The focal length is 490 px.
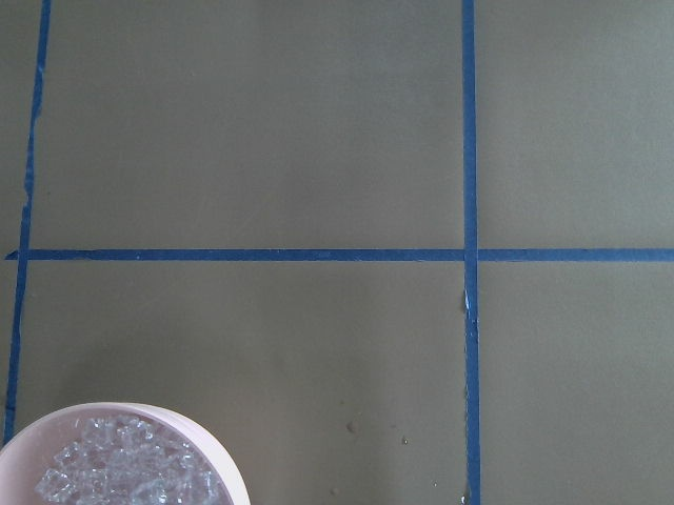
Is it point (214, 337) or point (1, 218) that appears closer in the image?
point (214, 337)

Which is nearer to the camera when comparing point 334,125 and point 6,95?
point 334,125

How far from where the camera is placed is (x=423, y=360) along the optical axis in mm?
399

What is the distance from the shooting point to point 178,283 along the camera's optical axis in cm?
43.2

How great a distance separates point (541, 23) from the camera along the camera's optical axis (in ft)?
1.367

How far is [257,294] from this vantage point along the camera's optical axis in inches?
16.62

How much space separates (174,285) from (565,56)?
39.1cm

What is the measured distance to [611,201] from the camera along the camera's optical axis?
0.395 meters

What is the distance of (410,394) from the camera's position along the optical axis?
39.8 cm

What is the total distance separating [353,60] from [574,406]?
343 mm

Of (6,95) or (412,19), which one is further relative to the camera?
(6,95)

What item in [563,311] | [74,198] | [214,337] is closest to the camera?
[563,311]

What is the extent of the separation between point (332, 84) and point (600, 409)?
348mm

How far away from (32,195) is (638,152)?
0.538 meters

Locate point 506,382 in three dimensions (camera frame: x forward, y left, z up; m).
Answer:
(0.390, -0.134, -0.105)

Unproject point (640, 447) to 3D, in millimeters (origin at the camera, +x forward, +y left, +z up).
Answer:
(373, -233, -152)

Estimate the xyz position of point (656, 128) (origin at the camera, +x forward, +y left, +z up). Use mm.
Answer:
(397, -260, 100)

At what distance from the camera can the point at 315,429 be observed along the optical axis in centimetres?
40.4

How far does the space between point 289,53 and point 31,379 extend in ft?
1.237

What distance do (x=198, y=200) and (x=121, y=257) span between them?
8.7 cm

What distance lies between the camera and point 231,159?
437mm

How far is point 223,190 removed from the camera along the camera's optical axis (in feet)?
1.428

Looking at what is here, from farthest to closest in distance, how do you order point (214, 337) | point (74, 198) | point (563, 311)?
point (74, 198) → point (214, 337) → point (563, 311)
